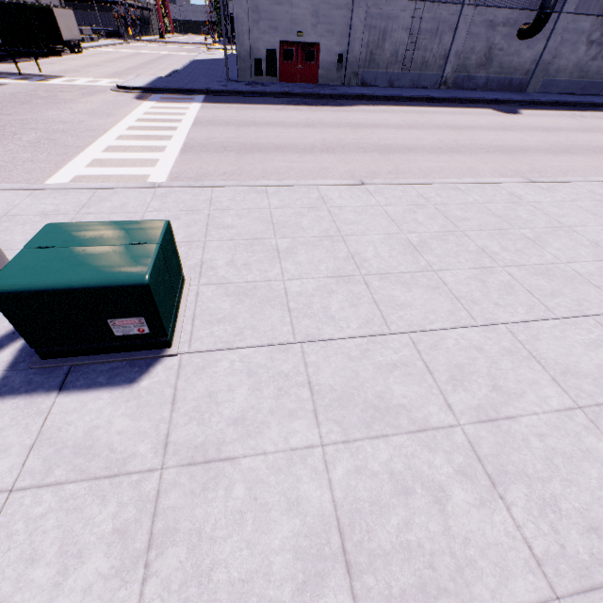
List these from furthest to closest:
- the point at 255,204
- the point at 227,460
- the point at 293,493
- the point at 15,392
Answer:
the point at 255,204 > the point at 15,392 > the point at 227,460 > the point at 293,493

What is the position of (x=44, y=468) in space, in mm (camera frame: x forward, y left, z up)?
(2547, 2169, -1413)

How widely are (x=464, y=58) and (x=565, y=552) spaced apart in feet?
104

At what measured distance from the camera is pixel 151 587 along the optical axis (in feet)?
6.70

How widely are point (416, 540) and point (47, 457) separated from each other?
3134mm

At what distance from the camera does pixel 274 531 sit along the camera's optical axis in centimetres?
230

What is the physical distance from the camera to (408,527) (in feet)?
7.75

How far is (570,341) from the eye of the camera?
3953 millimetres

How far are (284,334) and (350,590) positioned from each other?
238 cm

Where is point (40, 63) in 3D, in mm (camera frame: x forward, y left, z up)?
(26656, 23033, 21033)

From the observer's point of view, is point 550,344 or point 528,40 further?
point 528,40

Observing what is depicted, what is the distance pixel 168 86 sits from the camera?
18609mm

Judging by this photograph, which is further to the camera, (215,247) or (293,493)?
(215,247)

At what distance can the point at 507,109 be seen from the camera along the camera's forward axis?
19.8 m

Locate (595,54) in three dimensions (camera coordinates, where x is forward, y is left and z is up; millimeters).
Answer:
(24781, -24200, 20328)

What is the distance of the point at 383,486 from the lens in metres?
2.57

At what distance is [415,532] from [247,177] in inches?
332

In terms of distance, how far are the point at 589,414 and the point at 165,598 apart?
4181mm

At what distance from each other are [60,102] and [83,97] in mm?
1579

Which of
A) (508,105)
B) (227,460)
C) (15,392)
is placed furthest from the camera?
(508,105)

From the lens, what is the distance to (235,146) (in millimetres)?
10648

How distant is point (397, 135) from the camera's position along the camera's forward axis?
13.1m

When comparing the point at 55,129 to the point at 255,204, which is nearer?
the point at 255,204
